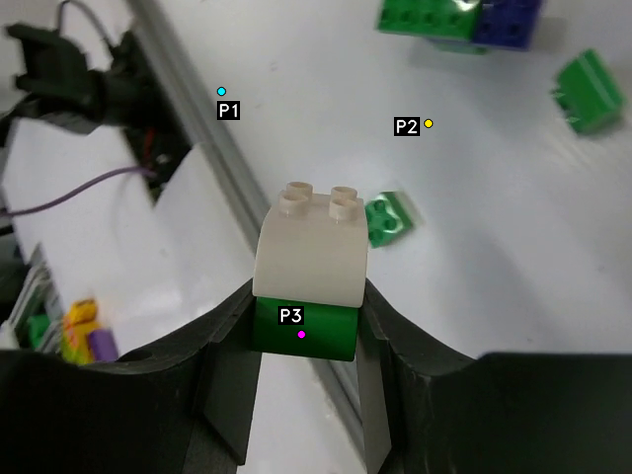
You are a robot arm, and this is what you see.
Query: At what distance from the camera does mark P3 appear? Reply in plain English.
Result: I'd estimate 114 millimeters.
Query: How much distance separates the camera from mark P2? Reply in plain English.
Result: Close to 280 millimeters.
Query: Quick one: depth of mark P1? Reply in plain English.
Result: Looks like 407 millimeters.
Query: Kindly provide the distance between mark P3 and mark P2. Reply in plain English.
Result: I get 214 millimeters.
